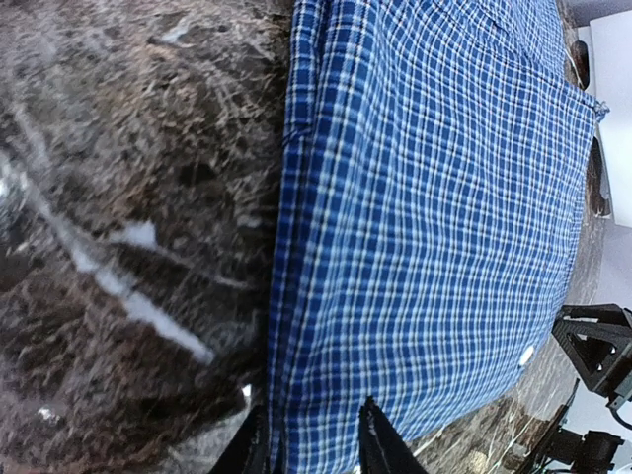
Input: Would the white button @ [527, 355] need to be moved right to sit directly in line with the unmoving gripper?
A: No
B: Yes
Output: A
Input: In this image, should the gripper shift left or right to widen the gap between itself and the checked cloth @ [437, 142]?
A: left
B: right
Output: A
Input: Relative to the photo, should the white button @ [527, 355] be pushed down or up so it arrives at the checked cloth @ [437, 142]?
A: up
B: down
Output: A
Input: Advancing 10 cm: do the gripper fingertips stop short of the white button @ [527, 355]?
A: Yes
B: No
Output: B
